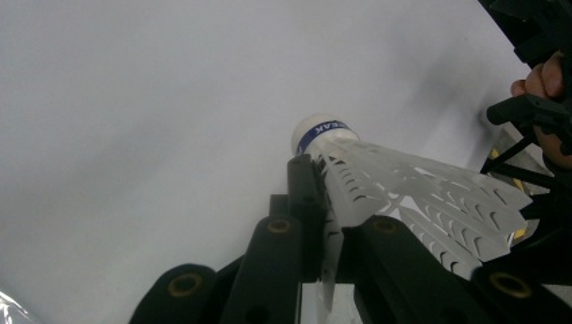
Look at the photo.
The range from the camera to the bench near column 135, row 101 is 8.1 inches.
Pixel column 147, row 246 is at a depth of 7.4 inches.
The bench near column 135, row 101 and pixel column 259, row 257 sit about 7.4 inches from each other.
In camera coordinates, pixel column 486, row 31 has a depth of 15.8 inches.
